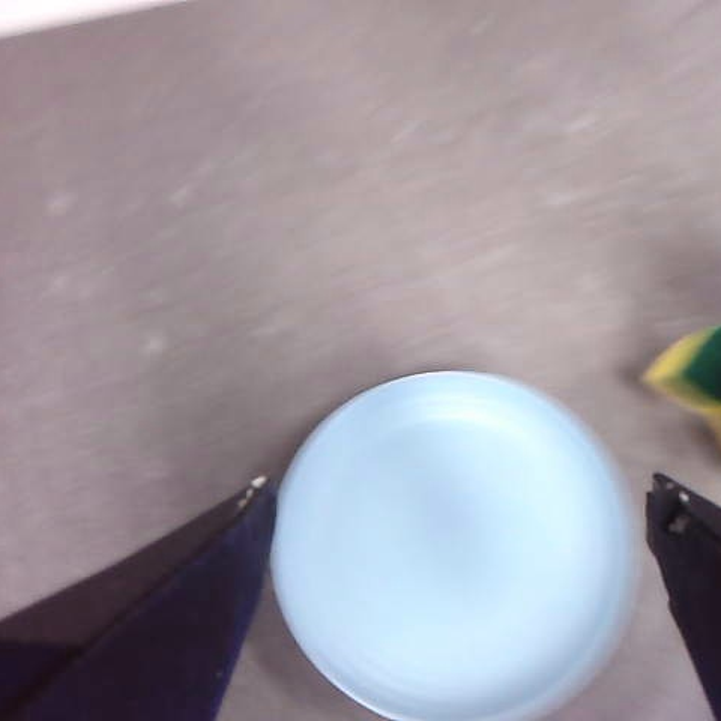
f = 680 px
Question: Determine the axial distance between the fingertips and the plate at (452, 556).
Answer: around 22.6 cm

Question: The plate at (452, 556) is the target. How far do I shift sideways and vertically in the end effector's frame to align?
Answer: 0.7 cm left, 17.3 cm down

